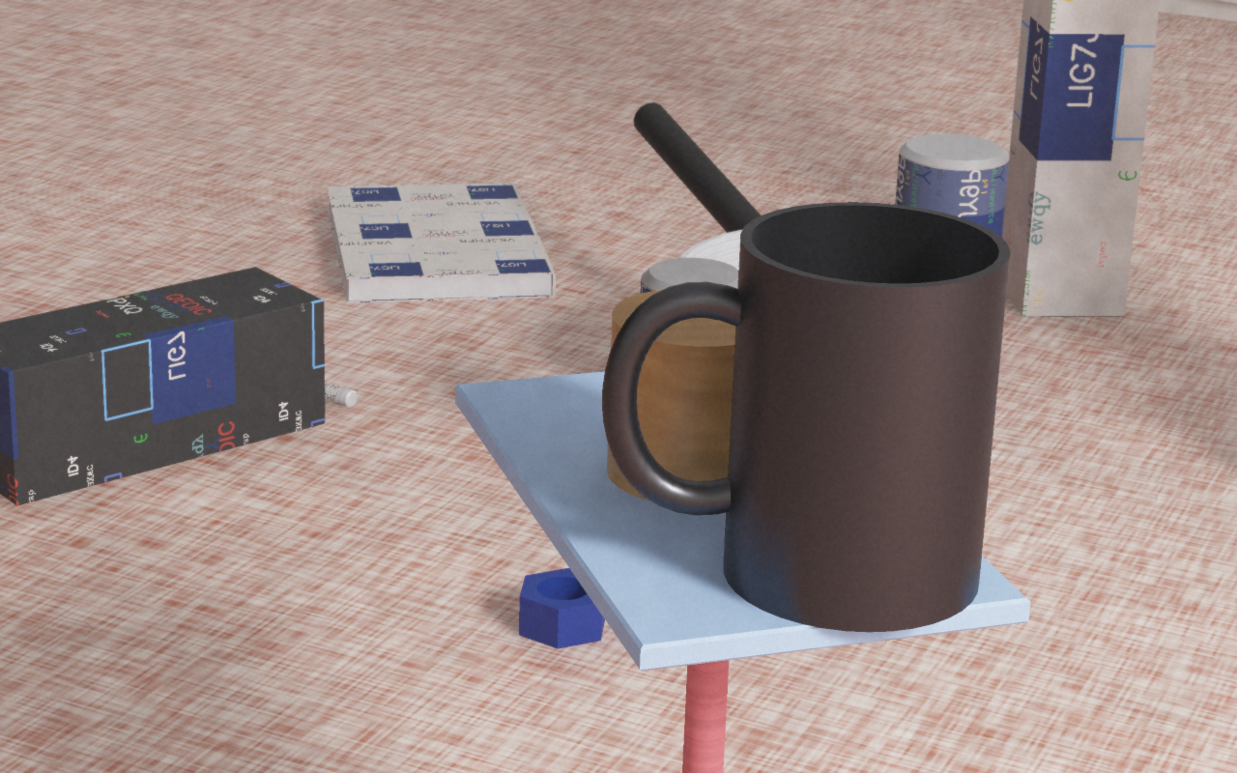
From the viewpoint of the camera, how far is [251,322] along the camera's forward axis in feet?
4.43

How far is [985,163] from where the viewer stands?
1.50 metres

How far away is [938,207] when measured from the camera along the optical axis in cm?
150.4

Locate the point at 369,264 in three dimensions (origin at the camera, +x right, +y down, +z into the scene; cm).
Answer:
(-15.8, -7.8, 160.9)

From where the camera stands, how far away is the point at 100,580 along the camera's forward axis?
3.987 feet

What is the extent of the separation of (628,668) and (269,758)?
176 millimetres

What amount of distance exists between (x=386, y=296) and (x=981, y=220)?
1.231 feet

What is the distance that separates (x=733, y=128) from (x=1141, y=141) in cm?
48.8

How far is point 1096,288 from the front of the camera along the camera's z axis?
5.259 ft

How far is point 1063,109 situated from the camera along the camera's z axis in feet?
5.11

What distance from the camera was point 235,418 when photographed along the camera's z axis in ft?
4.47

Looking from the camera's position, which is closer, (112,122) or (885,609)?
(885,609)

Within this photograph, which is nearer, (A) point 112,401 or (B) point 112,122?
(A) point 112,401

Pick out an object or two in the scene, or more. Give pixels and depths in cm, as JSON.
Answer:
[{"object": "nut", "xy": [558, 611], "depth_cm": 115.7}, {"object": "box", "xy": [156, 380], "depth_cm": 132.2}]

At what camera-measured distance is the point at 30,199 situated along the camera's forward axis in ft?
5.79

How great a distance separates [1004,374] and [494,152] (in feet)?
1.78

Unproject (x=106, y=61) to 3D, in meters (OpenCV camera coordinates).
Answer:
(-0.430, -0.273, 2.125)
